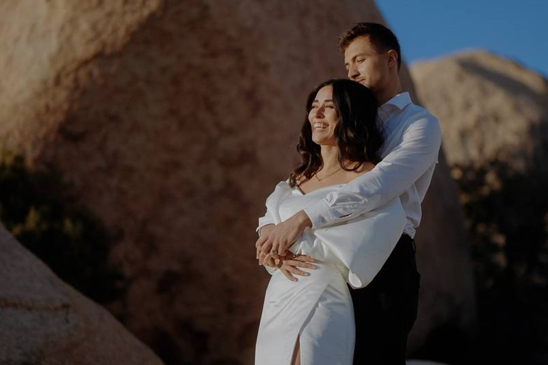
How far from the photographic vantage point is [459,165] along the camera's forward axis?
11.1 m

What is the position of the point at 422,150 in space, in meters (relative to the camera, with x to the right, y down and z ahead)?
(0.53, -0.11, 2.74)

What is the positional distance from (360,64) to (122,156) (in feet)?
12.6

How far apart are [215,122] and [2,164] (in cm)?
180

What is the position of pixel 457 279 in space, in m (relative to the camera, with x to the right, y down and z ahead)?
(1.93, 1.02, 8.04)

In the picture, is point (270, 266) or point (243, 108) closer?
point (270, 266)

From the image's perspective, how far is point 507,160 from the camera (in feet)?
40.6

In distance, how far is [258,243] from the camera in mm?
2739

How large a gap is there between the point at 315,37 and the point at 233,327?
2704 mm

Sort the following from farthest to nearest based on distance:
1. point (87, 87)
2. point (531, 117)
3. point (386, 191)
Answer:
point (531, 117)
point (87, 87)
point (386, 191)

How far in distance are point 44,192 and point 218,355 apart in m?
2.02

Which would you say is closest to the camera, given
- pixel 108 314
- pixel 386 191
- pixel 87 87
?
pixel 386 191

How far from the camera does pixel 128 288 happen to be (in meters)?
6.37

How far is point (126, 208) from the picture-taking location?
253 inches

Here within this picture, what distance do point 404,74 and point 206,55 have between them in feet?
7.24

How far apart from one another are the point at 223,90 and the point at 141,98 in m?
0.70

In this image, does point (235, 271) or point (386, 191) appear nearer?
point (386, 191)

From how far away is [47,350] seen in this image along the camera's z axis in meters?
3.78

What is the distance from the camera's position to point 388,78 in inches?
116

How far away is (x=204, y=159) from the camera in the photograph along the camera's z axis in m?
6.53

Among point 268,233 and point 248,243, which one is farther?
point 248,243

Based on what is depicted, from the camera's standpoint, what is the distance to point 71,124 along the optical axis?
6397 mm

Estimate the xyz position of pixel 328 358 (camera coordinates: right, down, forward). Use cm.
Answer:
(18, 58, 251)
